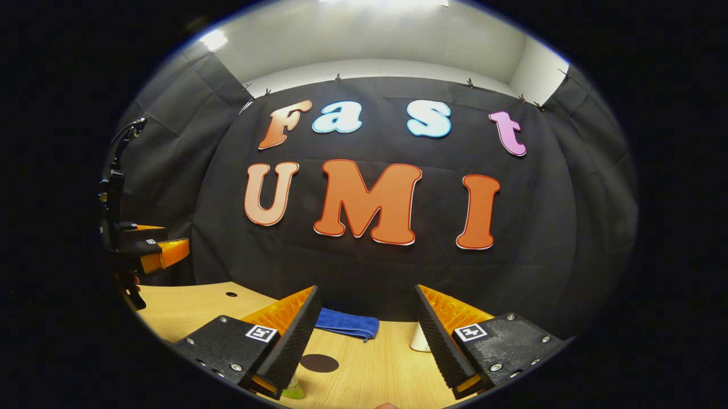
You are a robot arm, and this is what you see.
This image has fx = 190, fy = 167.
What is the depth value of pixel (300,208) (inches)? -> around 24.6 inches
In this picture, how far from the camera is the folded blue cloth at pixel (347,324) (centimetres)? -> around 47.3 centimetres
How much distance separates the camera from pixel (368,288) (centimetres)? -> around 55.1 centimetres
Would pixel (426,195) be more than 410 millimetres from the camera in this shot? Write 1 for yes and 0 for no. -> 1
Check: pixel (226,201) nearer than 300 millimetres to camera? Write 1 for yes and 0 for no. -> 0
